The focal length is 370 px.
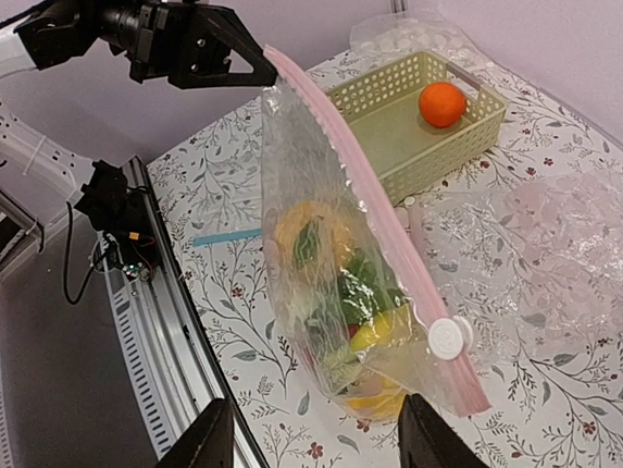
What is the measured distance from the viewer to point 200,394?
0.435 meters

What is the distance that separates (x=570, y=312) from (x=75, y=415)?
713 millimetres

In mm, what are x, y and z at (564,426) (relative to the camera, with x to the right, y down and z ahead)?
(280, 215, 307)

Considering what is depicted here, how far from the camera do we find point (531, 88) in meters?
0.577

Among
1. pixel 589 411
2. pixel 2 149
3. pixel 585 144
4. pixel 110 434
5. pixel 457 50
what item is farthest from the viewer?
pixel 457 50

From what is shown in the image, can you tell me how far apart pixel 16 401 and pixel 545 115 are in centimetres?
108.3

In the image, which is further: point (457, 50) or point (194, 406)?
point (457, 50)

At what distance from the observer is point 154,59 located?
240 mm

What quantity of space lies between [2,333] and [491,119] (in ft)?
3.256

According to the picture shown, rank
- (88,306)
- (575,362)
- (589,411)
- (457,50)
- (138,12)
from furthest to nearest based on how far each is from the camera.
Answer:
(457,50), (88,306), (575,362), (589,411), (138,12)

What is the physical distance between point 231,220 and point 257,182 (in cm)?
8.1

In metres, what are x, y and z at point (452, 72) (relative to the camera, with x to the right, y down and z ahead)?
(0.232, -0.263, 0.538)

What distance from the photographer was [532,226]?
1.452 ft

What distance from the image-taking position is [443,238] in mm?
471

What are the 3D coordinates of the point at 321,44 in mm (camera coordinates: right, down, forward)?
(23, -442, 789)

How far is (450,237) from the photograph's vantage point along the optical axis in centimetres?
46.9

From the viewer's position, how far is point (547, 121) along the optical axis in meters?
0.530

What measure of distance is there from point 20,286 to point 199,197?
482 millimetres

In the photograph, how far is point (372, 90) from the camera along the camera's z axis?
595 millimetres

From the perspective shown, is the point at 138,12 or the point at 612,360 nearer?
the point at 138,12

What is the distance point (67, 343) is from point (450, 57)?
883 millimetres

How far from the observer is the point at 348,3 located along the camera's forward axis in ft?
2.437

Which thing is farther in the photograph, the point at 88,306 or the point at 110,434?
the point at 88,306
